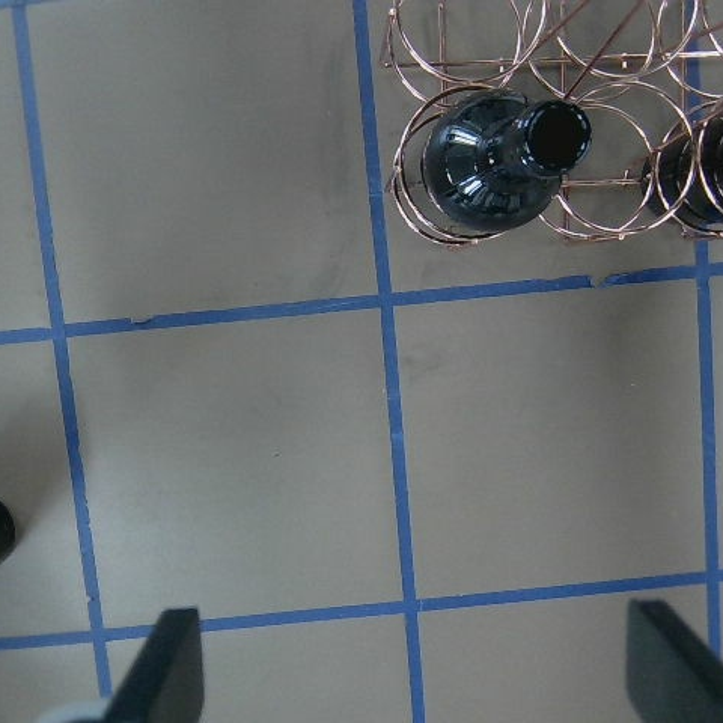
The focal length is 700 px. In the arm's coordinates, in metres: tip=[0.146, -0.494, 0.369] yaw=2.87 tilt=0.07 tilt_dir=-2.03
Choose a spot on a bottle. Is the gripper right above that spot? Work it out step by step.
Bottle: at (499, 151)
Spot straight below the gripper: (368, 417)
Offset right in the picture ≈ 0.055 m
Offset up in the picture ≈ 0.142 m
Picture right, in the arm's axes = (cos(yaw), sin(yaw)) = (cos(2.87), sin(2.87)) = (-0.963, 0.268)
Picture up, in the arm's axes = (-sin(yaw), cos(yaw)) = (-0.268, -0.963)
Move = offset right * picture right + offset up * picture up = 0.055 * (-0.963, 0.268) + 0.142 * (-0.268, -0.963) = (-0.091, -0.122) m
Target = tip + move = (0.146, -0.494) + (-0.091, -0.122) = (0.055, -0.616) m
Length of the move = sqrt((-0.091)^2 + (-0.122)^2) = 0.152 m
Lined up (within 0.02 m)? 0.152 >= 0.02, so no
